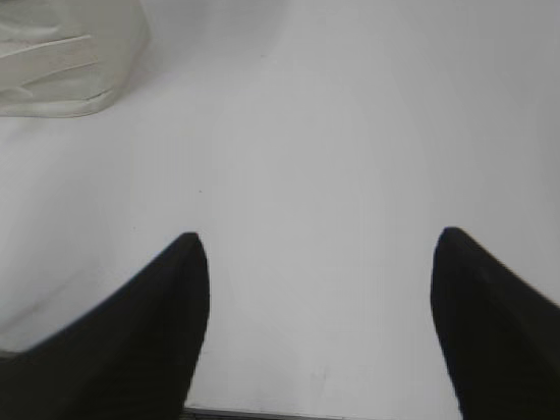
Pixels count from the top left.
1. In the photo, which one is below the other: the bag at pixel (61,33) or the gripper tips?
the gripper tips
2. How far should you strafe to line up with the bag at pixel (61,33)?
17.9 cm left
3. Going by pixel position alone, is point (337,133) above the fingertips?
yes
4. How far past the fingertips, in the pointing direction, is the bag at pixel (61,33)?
26.7 cm
